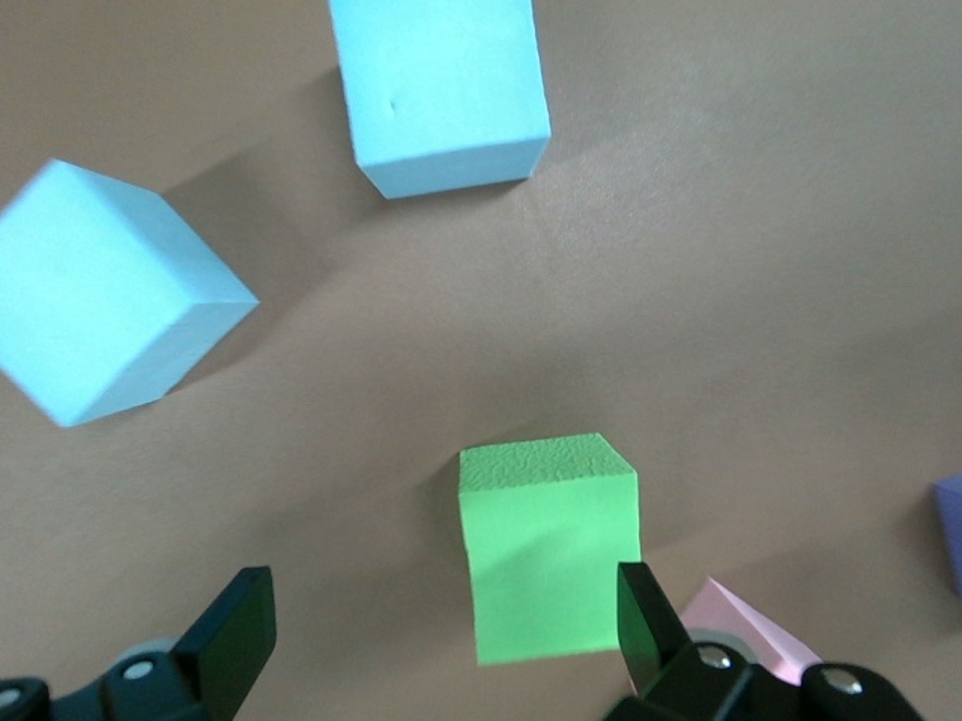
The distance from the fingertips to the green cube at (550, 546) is 0.044 metres.
